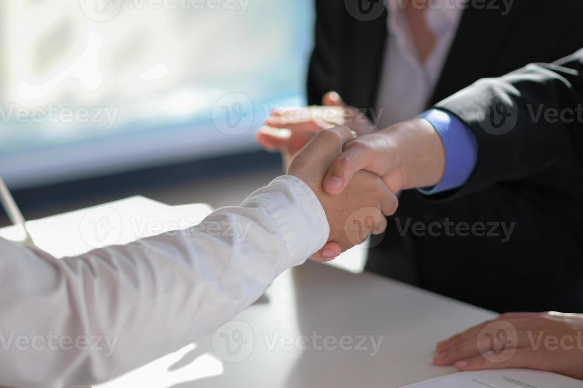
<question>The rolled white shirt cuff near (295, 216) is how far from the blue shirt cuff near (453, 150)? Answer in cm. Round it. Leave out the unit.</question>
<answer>33</answer>
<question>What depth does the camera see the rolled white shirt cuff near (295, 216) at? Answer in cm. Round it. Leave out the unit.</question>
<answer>102</answer>
